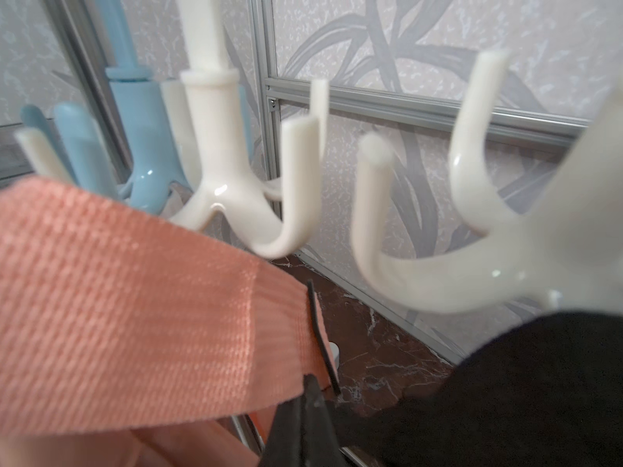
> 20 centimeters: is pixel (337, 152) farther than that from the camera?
Yes.
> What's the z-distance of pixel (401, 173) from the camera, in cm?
45.4 centimeters.
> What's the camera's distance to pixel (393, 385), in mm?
464 millimeters.
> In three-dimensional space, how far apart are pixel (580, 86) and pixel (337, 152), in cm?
33.0 centimeters.
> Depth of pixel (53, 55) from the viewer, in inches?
12.7 inches.
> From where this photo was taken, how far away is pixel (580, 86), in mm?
284 millimeters.
